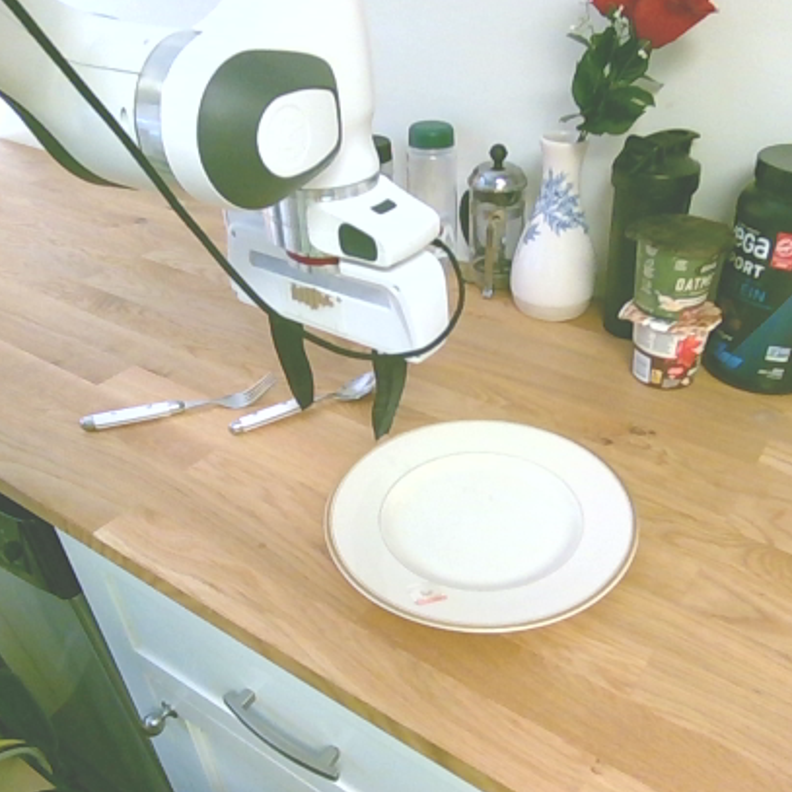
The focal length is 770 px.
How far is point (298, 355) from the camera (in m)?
0.662
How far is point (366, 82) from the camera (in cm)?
49.7
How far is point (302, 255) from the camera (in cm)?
56.1
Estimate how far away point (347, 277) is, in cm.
56.9
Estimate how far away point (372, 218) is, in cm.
52.1
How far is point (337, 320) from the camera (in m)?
0.596
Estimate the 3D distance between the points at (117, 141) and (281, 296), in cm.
19.4
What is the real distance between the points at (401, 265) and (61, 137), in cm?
21.9
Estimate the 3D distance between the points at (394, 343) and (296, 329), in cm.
11.6
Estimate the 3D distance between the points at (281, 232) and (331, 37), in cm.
13.2
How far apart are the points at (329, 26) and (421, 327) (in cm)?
19.5
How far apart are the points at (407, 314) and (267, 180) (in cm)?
14.5
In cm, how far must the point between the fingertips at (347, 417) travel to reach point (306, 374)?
5.2
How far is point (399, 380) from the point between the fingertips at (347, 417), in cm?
7.8
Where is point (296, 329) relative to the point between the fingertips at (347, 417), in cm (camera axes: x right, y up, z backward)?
-3.8, 7.2, 3.6
